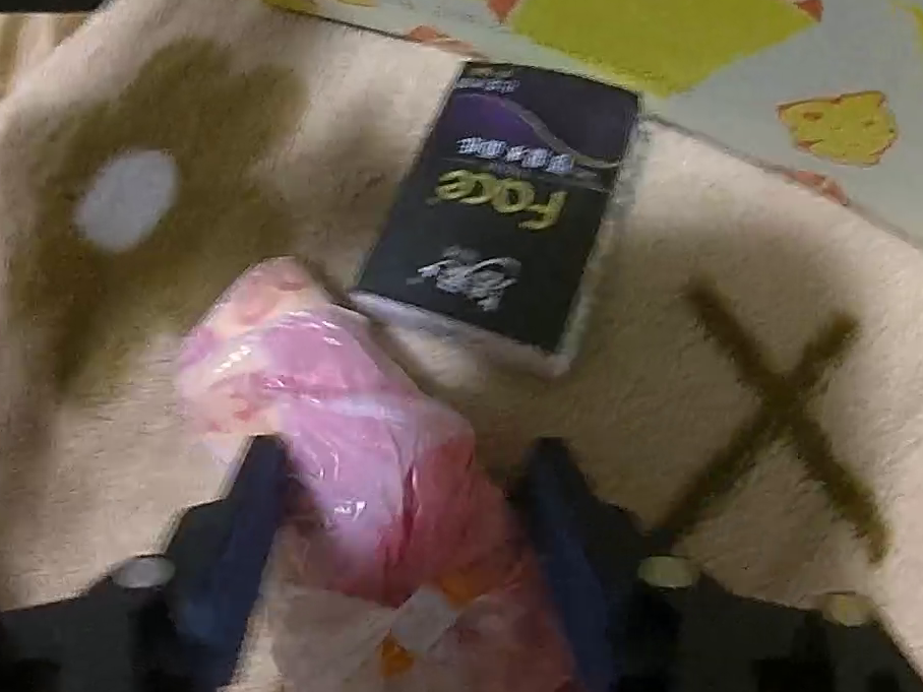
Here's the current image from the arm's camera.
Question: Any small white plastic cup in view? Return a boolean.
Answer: false

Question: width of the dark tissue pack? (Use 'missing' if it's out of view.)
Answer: approx. 4.0cm

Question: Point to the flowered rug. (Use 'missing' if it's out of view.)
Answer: (866, 463)

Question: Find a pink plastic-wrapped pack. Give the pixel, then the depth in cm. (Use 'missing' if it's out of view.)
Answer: (378, 494), 9.8cm

